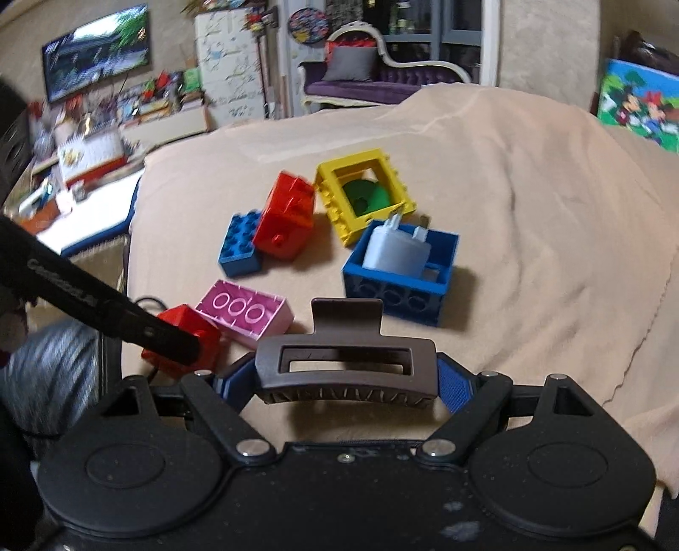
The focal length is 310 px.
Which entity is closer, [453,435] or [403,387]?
[453,435]

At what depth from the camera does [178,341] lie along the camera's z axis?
13.9cm

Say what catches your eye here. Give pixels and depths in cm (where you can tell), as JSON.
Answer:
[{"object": "colourful cartoon box", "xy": [641, 103]}, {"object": "white charger plug", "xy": [397, 252], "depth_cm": 19.1}, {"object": "yellow open box", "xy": [364, 195], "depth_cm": 25.4}]

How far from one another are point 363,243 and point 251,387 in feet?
0.41

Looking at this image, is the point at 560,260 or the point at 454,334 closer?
the point at 454,334

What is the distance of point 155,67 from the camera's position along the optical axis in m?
2.12

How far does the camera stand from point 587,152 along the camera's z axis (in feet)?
1.34

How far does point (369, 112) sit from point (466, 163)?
0.62 m

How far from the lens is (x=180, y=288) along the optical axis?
9.58 inches

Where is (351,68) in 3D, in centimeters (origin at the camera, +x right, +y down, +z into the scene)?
(2.8, -160.5, 201.8)

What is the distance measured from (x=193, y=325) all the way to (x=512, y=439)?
0.17 m

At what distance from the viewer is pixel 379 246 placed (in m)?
0.19

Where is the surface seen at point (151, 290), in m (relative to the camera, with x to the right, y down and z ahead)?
(-0.180, 0.010, 0.250)

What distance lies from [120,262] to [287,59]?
8.333 feet

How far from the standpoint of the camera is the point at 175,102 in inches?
86.55

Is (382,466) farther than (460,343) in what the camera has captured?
No

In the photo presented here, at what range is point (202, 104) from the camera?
2.27 m

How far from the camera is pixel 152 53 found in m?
2.02
